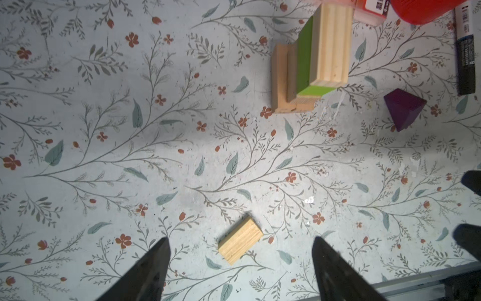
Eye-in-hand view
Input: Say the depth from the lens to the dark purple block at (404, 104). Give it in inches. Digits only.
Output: 9.5
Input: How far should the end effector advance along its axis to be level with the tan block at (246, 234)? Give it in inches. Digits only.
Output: 3.9
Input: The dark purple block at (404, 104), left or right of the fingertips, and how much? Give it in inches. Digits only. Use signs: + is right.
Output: 9.4
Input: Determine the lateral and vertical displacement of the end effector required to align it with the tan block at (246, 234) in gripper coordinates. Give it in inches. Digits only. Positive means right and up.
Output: [0.4, -4.5]
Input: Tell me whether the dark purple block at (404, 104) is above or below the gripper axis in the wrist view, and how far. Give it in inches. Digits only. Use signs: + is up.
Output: 1.3
